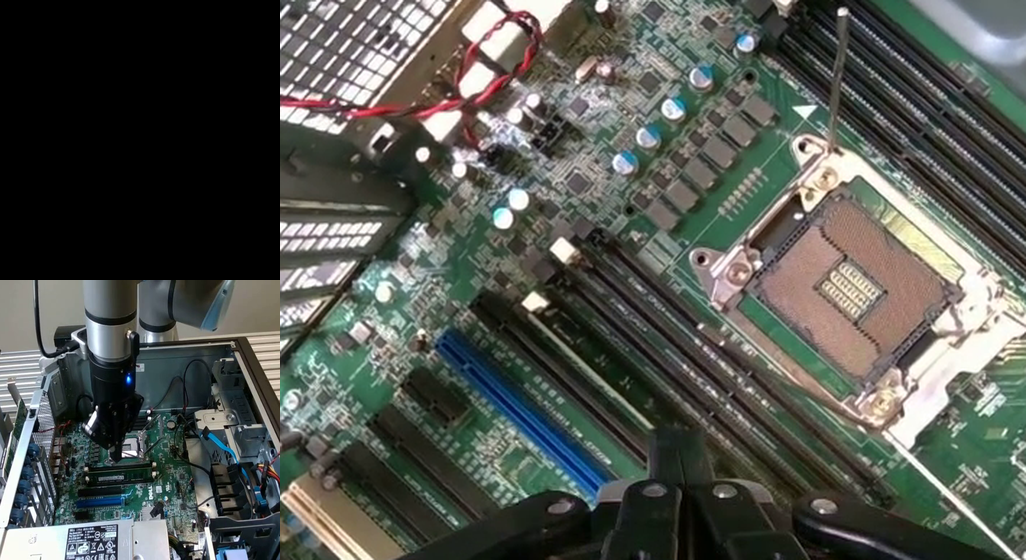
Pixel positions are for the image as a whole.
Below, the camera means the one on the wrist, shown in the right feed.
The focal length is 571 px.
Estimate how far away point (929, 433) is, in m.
0.208
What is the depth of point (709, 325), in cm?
21.4
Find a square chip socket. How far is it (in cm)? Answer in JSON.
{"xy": [851, 294], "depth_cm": 20.8}
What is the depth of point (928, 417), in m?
0.194
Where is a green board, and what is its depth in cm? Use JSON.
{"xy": [649, 71], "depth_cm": 21.3}
